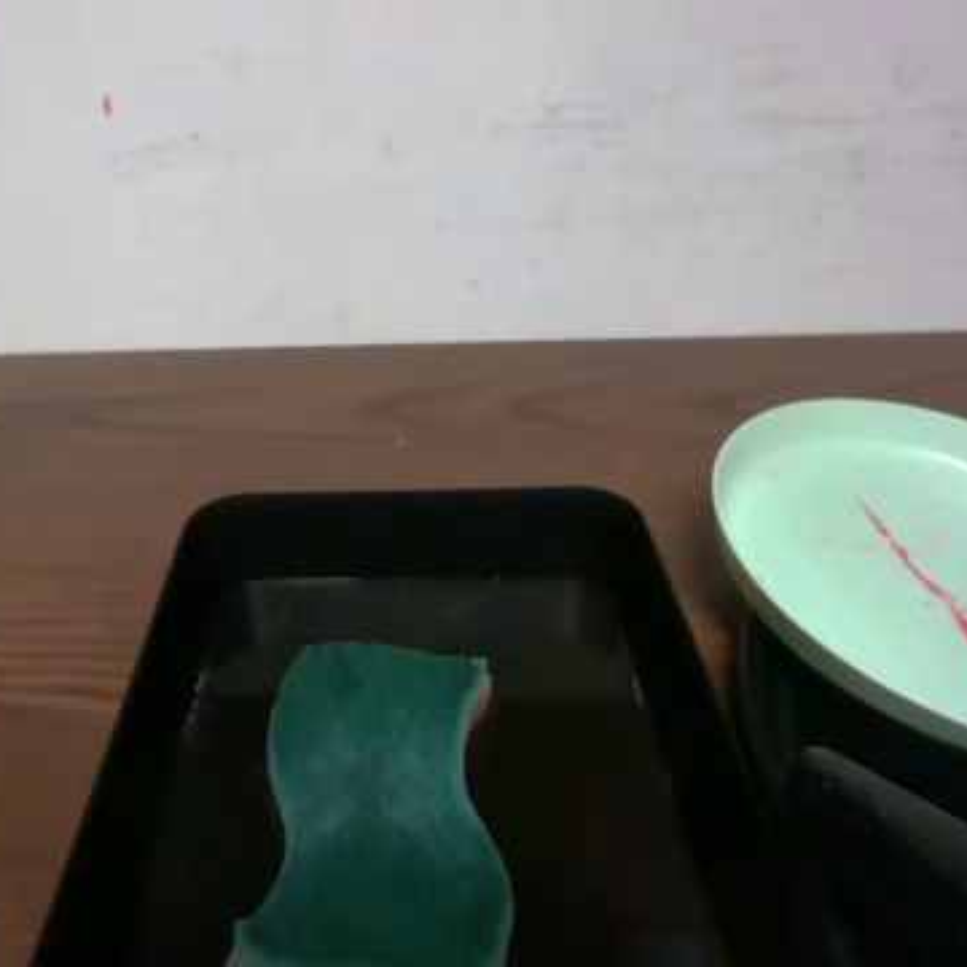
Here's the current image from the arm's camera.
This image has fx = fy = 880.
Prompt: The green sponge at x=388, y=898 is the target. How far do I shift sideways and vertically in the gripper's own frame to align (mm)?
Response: right by 9 millimetres and down by 126 millimetres

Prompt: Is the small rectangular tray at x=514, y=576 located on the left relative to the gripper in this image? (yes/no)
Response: no

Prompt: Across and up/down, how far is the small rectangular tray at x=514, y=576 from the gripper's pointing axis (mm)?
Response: right by 69 millimetres and down by 131 millimetres

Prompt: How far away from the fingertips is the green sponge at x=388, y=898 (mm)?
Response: 153 millimetres

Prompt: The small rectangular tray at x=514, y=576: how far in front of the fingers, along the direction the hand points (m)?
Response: 0.254 metres

